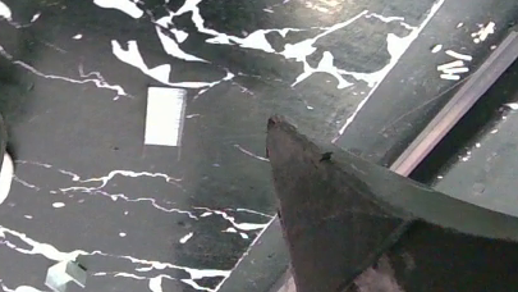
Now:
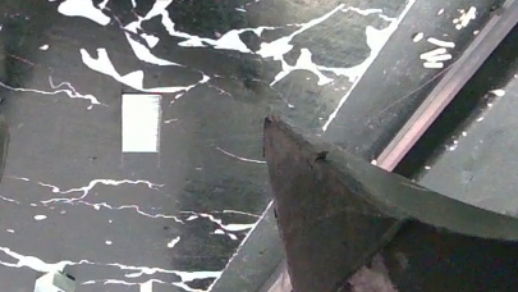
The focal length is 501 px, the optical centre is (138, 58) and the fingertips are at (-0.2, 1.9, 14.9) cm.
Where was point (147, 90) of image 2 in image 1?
[173, 84]
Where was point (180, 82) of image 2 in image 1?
[205, 78]
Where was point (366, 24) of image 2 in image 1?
[388, 32]
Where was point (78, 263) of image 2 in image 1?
[91, 253]
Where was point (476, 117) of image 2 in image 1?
[490, 129]
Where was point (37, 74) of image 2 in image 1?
[68, 63]
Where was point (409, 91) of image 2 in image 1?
[425, 101]
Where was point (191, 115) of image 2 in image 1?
[212, 112]
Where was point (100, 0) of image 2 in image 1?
out of view
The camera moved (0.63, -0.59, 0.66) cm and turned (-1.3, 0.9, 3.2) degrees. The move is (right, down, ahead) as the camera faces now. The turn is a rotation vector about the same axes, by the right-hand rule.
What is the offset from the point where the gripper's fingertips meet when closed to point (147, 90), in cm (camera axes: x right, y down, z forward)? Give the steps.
Match in image 1: (173, 84)
Lens distortion: small
With the camera's turn undone = (173, 84) rotated by (1.3, -0.9, -3.2) degrees = (166, 71)
Disparity in x = 166 - 147 = 19 px
Pixels from centre = 166 - 138 = 28 px
Depth = (focal length × move right - pixels from centre × move ahead) / disparity = (501 × 0.63 - 28 × 0.66) / 19 = (315.63 - 18.48) / 19 = 297.15 / 19 = 15.6 cm
Right of the camera = (x - centre x) × depth / focal length = (147 - 138) × 15.6 / 501 = 0.3 cm
Down from the camera = (y - centre y) × depth / focal length = (90 - 58) × 15.6 / 501 = 1.0 cm
From the fingertips = (right, down, depth) - fingertips = (0.3, 1.0, 15.6) - (-0.2, 1.9, 14.9) = (0.5, -0.9, 0.7) cm
Would closing now pinch that exact spot? maybe
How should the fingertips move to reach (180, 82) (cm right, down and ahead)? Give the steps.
Match in image 1: (205, 78)
Lens distortion: small
With the camera's turn undone = (205, 78) rotated by (1.3, -0.9, -3.2) degrees = (198, 63)
Disparity in y = 63 - 82 = -19 px
Pixels from centre = 63 - 58 = 5 px
Depth = (focal length × move down - pixels from centre × move ahead) / disparity = (501 × (-0.59) - 5 × 0.66) / (-19) = (-295.59 - 3.3) / (-19) = -298.89 / (-19) = 15.7 cm
Right of the camera = (x - centre x) × depth / focal length = (180 - 138) × 15.7 / 501 = 1.3 cm
Down from the camera = (y - centre y) × depth / focal length = (82 - 58) × 15.7 / 501 = 0.8 cm
From the fingertips = (right, down, depth) - fingertips = (1.3, 0.8, 15.7) - (-0.2, 1.9, 14.9) = (1.5, -1.1, 0.8) cm
Would closing now pinch that exact spot? maybe
